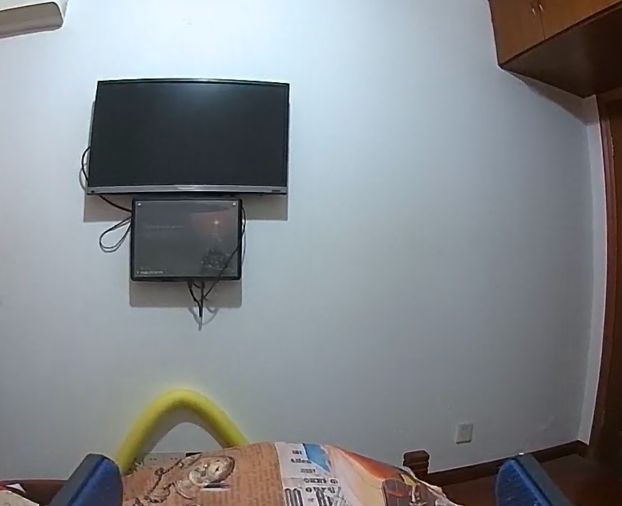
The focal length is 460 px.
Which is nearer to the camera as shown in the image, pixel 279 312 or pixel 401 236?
pixel 279 312

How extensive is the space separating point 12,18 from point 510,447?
120.06 inches

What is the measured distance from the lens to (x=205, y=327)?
1638 mm

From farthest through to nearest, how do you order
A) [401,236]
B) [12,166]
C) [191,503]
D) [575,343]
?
1. [575,343]
2. [401,236]
3. [12,166]
4. [191,503]

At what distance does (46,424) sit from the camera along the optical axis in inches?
56.80

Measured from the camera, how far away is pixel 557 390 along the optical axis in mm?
2105

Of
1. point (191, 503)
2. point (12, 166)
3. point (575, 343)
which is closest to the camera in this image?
point (191, 503)

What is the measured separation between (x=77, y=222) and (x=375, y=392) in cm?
136.0

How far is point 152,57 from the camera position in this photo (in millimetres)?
1627

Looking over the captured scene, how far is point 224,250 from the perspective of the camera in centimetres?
159.1

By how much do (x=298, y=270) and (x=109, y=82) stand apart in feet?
3.380

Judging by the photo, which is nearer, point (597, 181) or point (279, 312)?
point (279, 312)

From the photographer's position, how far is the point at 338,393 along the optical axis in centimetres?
176.3

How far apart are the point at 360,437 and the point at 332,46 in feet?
5.458

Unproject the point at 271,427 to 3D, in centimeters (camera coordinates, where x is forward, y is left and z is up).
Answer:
(168.4, 15.7, -67.5)

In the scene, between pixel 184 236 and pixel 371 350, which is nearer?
pixel 184 236

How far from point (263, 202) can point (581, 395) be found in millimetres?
2002

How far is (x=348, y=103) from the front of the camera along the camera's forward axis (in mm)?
1827

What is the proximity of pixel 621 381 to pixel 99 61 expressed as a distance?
2838 millimetres

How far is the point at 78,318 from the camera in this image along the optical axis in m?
1.511

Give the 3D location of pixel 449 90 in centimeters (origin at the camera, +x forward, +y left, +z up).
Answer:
(196.4, -63.3, 77.1)

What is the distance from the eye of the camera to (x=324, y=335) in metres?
1.757

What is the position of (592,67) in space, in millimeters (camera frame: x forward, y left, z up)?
(1799, -1354, 971)
